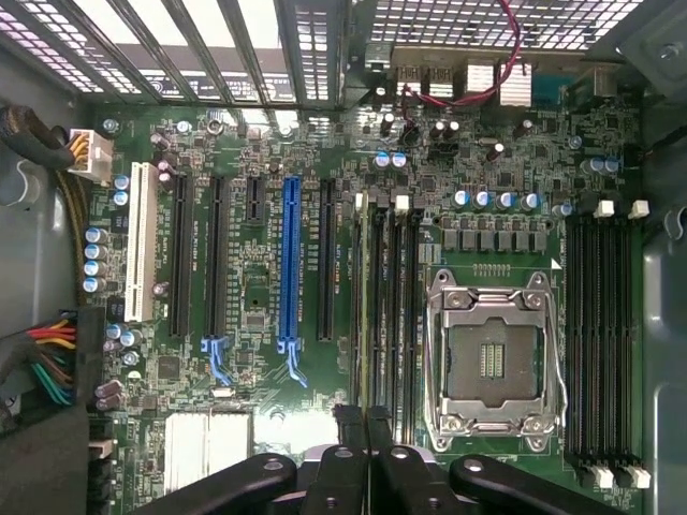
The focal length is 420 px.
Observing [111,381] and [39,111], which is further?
[111,381]

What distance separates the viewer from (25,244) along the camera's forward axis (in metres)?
0.201

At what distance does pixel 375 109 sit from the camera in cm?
24.7

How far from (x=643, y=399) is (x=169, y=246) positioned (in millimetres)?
288

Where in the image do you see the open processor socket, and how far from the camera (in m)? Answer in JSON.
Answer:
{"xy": [493, 359], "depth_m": 0.240}

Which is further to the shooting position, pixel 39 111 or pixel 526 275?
pixel 526 275

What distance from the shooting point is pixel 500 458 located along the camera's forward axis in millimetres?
240

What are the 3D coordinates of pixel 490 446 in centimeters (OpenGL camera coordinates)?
(8.4, -10.6, -24.0)

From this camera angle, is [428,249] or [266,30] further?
[428,249]

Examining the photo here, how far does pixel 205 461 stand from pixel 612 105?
12.32 inches

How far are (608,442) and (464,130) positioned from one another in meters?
0.198

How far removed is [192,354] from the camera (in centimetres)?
23.8

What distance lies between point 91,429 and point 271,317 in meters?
0.115

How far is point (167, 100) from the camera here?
23.8 centimetres

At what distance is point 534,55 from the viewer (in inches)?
8.52

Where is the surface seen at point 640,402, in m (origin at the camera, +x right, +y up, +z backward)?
(0.174, -0.082, -0.244)

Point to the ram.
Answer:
[364, 306]

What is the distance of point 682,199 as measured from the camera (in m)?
0.224

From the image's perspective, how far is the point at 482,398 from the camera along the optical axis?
0.238 m
